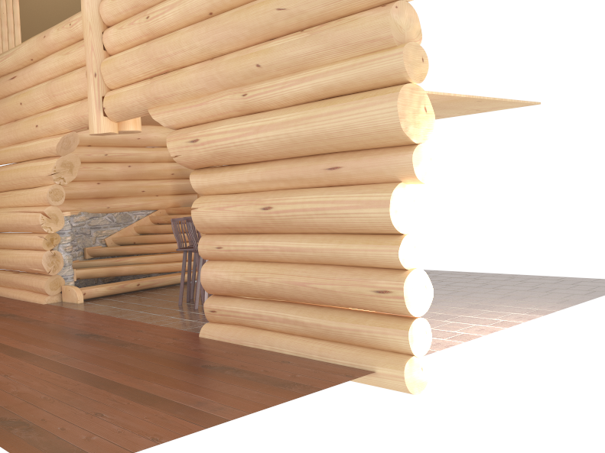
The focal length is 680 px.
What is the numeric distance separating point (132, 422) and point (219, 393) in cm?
83

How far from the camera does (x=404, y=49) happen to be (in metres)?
5.68

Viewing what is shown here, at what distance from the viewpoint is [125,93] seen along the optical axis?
8835mm

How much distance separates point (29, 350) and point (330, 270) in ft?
11.9

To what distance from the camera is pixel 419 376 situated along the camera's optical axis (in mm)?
5887

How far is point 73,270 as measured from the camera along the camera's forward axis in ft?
37.9

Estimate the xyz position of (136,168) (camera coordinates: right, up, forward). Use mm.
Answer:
(-3380, 1183, 13632)

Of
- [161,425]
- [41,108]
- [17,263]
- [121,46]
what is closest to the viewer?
[161,425]

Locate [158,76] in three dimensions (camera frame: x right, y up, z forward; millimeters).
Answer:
(-1803, 1881, 8370)

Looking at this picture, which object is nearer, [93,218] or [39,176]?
[39,176]

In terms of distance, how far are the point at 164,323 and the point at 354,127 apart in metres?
4.18

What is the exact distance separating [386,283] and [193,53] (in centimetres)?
371

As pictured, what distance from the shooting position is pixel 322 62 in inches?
250

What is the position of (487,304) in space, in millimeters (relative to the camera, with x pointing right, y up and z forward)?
(2406, -1012, 9021)

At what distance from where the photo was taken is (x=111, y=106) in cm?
911

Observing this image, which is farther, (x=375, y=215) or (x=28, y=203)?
(x=28, y=203)

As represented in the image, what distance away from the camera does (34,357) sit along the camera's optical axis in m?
7.17

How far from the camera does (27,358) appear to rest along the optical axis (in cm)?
711

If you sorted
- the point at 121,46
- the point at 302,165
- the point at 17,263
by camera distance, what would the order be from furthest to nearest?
1. the point at 17,263
2. the point at 121,46
3. the point at 302,165

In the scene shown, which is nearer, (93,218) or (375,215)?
(375,215)

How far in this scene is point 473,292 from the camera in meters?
10.0

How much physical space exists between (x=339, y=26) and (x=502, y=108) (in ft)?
27.3

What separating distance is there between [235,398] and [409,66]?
3.08 meters
